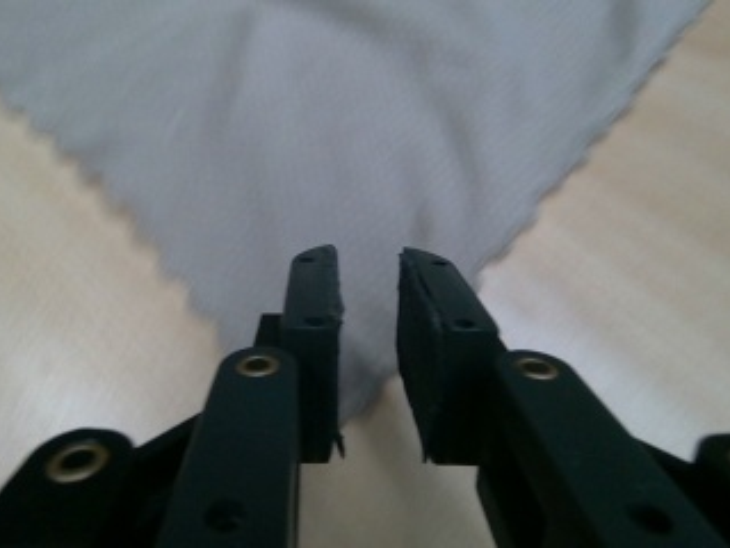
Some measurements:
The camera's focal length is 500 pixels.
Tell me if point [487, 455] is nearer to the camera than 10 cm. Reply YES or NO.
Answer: YES
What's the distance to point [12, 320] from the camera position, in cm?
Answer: 12.1 cm
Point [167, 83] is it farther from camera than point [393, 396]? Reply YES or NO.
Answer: YES
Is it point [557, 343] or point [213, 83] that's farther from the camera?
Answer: point [213, 83]
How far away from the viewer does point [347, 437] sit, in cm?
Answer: 11.9 cm
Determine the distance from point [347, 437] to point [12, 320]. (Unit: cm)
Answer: 9.2 cm
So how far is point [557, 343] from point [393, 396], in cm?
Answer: 4.5 cm
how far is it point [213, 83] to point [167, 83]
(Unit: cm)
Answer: 1.5 cm
